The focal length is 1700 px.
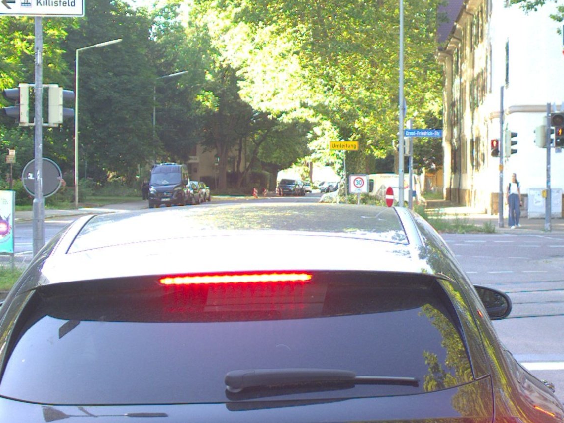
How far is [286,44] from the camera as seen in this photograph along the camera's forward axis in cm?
7078

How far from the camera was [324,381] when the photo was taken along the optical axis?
3.83 m

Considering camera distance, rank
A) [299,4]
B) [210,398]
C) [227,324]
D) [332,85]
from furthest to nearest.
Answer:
[332,85] > [299,4] > [227,324] > [210,398]

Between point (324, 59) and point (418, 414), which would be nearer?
point (418, 414)

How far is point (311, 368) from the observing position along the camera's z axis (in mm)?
3854

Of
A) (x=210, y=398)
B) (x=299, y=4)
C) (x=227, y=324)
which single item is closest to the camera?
(x=210, y=398)

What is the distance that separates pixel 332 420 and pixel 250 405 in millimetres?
206

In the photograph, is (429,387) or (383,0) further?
(383,0)

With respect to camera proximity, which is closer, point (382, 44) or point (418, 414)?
point (418, 414)

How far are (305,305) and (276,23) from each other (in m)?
66.0

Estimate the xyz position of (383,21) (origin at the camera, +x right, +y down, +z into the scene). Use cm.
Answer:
(380, -707, 6338)

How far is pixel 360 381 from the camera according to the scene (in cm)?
381

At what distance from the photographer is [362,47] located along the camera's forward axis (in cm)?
6165

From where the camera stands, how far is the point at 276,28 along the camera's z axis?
67.1 metres

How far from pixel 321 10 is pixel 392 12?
10.7 feet

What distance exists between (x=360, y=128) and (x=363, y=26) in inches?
202

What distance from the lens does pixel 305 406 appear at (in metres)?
3.80

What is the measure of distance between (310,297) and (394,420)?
559mm

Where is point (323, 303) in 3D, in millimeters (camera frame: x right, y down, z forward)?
(101, 224, 4171)

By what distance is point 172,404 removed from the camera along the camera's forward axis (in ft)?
12.6

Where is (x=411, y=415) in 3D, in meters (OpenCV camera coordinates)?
(0.29, 0.46, 3.83)

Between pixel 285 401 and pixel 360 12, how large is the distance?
2311 inches

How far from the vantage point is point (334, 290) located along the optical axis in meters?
4.17
